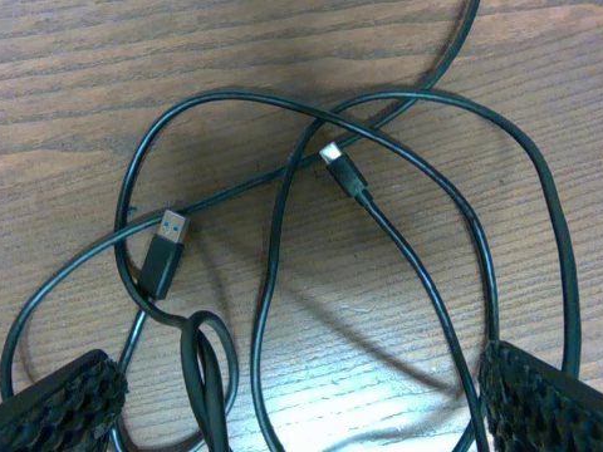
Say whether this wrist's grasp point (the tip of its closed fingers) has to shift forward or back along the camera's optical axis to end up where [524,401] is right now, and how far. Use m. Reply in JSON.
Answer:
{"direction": "back", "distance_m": 0.017}

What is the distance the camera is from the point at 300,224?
19.4 cm

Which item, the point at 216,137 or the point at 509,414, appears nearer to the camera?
the point at 509,414

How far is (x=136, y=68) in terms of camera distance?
0.658 feet

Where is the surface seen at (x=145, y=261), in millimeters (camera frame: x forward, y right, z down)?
(182, -70, 16)

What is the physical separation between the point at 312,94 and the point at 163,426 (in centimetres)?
17.1

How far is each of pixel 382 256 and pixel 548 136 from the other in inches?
4.01

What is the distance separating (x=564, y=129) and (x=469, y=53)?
60mm

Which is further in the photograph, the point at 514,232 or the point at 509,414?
the point at 514,232

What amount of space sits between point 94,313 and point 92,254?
2.8 centimetres

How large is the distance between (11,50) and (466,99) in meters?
0.226

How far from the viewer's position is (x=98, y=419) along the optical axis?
0.278 ft

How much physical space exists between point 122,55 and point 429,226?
6.79 inches

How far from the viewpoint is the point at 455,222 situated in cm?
19.5

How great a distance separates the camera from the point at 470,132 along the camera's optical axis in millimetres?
199

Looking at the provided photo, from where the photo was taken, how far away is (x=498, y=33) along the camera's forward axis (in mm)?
205

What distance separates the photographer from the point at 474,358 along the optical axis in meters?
0.188

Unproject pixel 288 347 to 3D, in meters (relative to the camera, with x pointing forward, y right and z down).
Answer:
(0.188, -0.006, 0.056)

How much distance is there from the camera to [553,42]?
0.671ft

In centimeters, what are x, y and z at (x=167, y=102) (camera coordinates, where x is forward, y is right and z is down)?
(19.9, -6.6, -6.1)

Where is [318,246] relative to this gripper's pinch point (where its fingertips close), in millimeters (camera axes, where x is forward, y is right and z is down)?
(98, 10, -24)

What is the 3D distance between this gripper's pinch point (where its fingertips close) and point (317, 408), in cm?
10.3

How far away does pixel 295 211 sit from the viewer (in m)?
0.194

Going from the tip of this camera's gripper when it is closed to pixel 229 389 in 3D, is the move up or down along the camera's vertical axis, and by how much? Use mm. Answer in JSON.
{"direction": "down", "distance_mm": 40}
